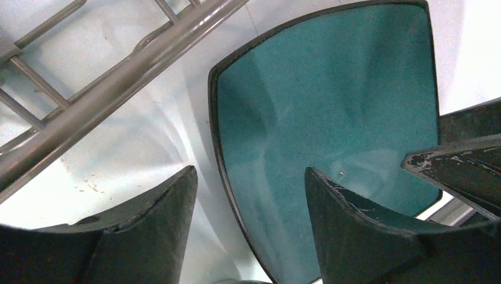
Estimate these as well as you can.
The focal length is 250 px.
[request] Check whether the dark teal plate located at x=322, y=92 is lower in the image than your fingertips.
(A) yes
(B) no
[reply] (B)
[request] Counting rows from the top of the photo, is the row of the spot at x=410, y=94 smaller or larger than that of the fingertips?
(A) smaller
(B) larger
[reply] (A)
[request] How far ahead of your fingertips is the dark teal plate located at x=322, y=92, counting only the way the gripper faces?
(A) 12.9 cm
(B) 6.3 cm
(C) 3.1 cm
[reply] (B)
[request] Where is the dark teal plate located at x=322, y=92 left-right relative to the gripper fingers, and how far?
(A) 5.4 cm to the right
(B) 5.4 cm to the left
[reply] (A)
